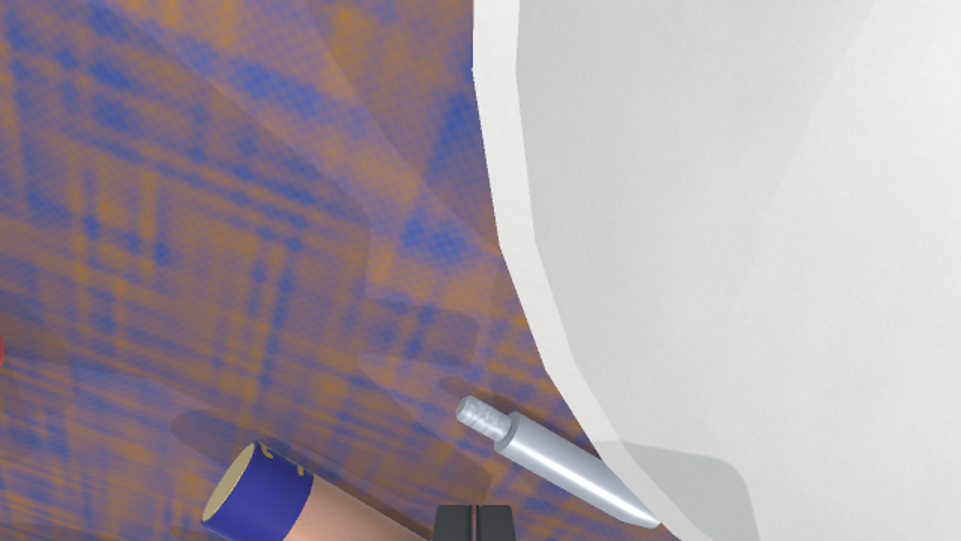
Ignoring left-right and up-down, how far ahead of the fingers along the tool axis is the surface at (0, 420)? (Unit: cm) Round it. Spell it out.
Three centimetres
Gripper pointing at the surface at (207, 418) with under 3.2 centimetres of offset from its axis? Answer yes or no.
No
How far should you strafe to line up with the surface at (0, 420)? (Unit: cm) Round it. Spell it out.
Twelve centimetres to the left
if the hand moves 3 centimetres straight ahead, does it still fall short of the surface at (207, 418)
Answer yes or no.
No
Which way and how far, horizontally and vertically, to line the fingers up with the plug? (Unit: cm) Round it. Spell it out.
Two centimetres to the right, three centimetres up
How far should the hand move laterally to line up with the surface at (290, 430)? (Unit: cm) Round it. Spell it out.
Four centimetres to the left
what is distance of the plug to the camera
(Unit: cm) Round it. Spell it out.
Thirteen centimetres
